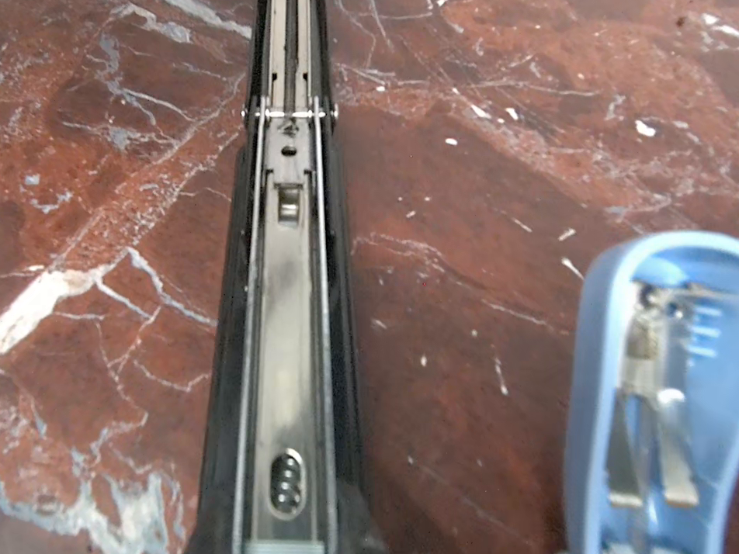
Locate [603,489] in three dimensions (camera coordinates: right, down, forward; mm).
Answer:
(39, 34, 105)

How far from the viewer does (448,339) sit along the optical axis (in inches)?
5.55

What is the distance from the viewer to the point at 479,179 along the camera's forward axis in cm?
16.7

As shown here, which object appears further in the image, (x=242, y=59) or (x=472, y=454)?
(x=242, y=59)

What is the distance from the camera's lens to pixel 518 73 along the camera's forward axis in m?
0.193

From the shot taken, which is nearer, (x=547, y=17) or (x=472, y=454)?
(x=472, y=454)

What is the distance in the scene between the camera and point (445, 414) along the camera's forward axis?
0.433ft

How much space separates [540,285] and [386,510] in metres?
0.069

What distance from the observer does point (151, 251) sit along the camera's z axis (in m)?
0.139

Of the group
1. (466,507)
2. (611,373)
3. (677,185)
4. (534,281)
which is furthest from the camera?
(677,185)

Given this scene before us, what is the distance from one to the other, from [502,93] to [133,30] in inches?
5.41

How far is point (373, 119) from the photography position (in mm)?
173

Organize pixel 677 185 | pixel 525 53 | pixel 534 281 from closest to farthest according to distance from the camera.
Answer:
pixel 534 281 < pixel 677 185 < pixel 525 53

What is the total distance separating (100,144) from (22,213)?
0.102 feet

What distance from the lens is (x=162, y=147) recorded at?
0.155m

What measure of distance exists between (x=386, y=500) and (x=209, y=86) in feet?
0.429

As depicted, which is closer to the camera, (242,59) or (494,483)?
(494,483)

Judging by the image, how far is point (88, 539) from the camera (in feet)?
0.351

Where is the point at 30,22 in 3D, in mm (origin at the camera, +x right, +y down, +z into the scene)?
(-130, -92, 174)

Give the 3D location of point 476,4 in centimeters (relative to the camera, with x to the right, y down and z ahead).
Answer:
(4.2, -10.3, 21.0)

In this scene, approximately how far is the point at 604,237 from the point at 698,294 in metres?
0.064

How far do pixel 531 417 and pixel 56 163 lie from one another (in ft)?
0.484

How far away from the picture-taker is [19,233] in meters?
0.135
